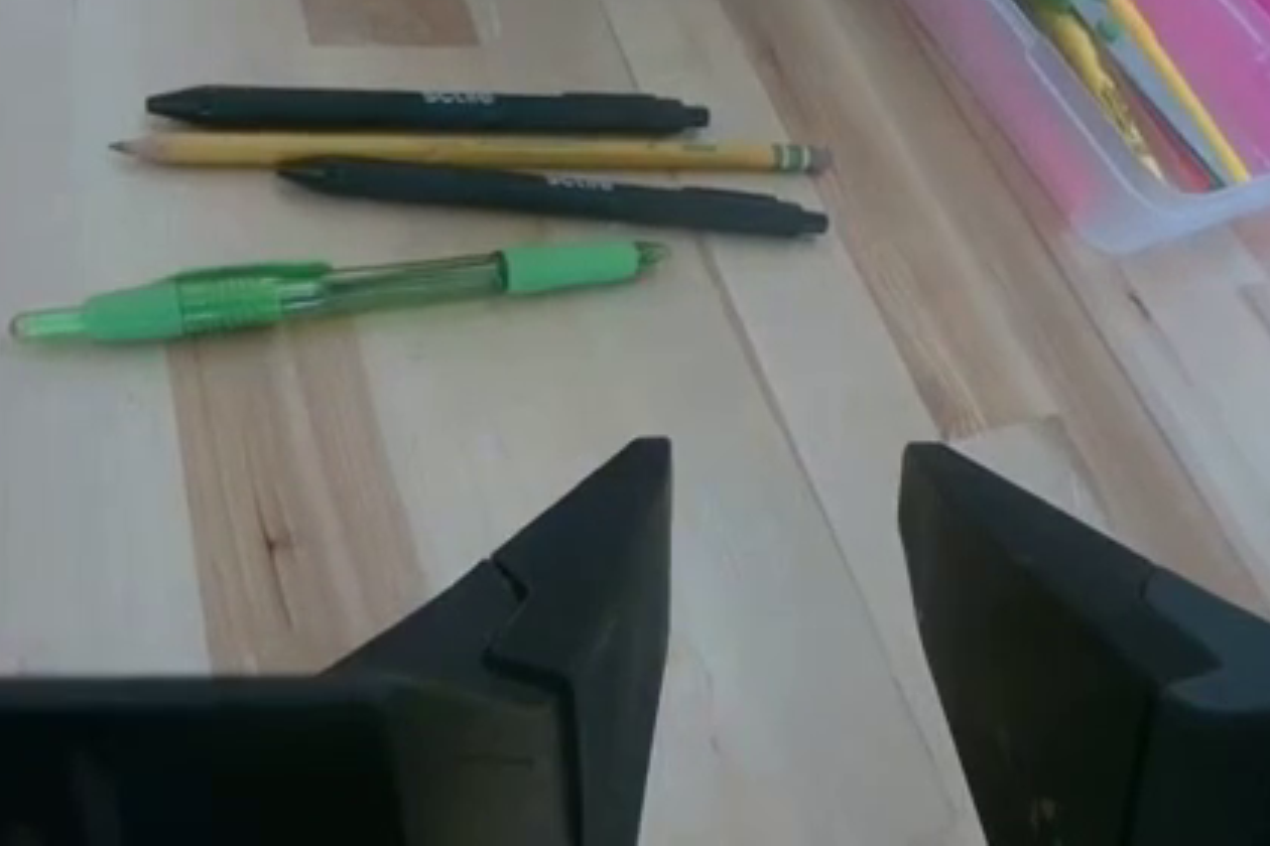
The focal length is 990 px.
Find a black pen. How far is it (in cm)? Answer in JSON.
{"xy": [370, 179], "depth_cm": 23.7}
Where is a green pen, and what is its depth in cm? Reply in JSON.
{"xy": [243, 297], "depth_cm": 20.7}
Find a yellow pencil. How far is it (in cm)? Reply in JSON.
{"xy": [173, 149], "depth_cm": 22.6}
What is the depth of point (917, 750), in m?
0.214
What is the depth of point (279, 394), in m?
0.207
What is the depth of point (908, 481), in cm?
10.3
